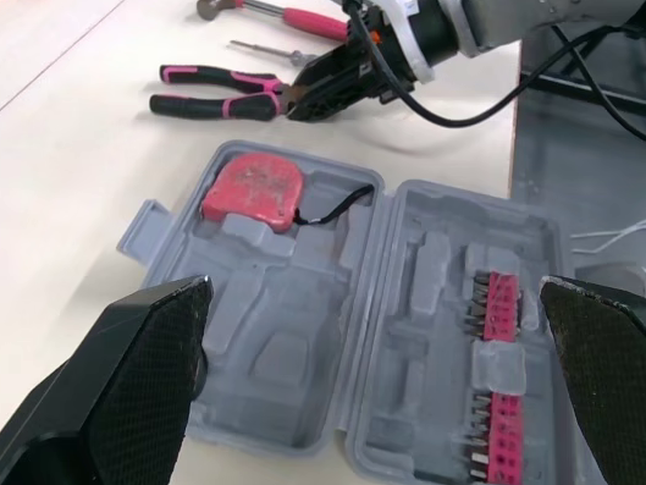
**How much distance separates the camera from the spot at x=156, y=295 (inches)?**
3.3 in

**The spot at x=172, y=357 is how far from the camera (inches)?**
3.2 in

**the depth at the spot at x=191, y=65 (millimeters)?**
406 mm

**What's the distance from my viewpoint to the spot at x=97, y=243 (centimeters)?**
30.2 cm

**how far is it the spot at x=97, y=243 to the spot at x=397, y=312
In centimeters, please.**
19.1 cm

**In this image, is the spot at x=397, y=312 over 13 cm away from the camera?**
yes

